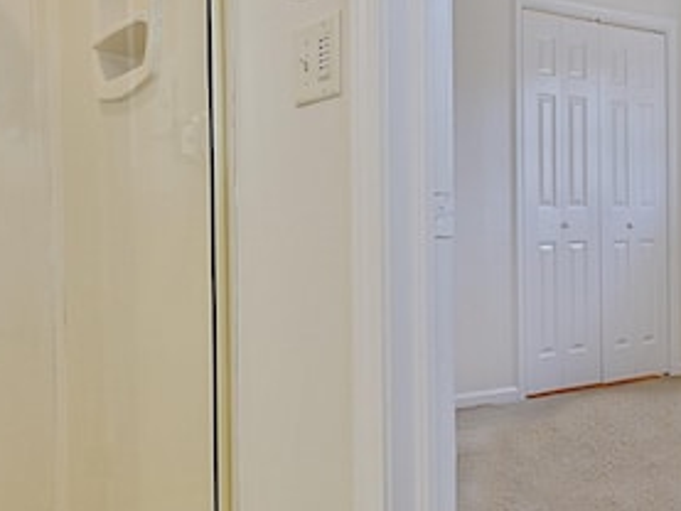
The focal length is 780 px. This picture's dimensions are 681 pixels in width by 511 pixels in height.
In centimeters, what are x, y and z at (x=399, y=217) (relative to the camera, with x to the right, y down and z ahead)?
(7, -5, 110)

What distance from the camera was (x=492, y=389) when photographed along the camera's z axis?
4106mm

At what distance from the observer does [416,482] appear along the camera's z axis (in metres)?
1.12

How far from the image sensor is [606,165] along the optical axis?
4.63 meters

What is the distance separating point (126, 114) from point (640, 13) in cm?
384

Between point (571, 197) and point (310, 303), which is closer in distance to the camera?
point (310, 303)

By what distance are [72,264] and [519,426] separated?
2362 millimetres

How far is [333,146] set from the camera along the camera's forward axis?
119 centimetres

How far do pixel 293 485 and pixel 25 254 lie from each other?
1.13 m

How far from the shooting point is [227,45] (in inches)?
56.9

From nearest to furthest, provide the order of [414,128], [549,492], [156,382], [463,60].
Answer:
[414,128]
[156,382]
[549,492]
[463,60]

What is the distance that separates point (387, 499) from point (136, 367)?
0.89 m

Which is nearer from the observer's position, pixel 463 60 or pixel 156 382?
pixel 156 382

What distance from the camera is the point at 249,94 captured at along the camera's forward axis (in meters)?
1.38

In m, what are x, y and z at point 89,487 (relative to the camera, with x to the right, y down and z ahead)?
(-0.66, 0.61, 1.96)

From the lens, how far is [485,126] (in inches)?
160

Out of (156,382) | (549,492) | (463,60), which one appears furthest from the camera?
(463,60)

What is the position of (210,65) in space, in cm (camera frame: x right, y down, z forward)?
(-26, -37, 149)

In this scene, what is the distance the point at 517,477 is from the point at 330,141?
213 centimetres

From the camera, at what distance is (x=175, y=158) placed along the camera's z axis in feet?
5.30

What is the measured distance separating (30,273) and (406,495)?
4.43 ft

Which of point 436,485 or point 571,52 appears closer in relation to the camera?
point 436,485

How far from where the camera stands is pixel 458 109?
3.97 meters
